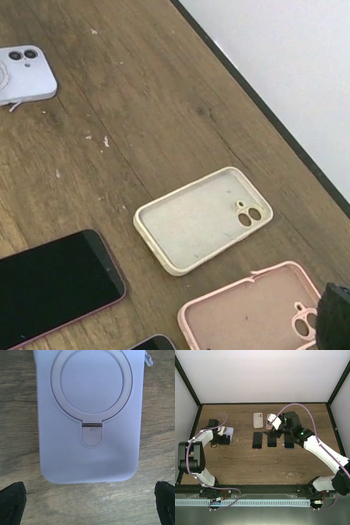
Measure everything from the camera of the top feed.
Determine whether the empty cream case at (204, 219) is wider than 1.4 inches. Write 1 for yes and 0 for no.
1
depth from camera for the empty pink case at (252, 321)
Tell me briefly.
Maybe 14.8 inches.
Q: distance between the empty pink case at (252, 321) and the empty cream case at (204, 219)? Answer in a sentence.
My estimate is 4.2 inches.
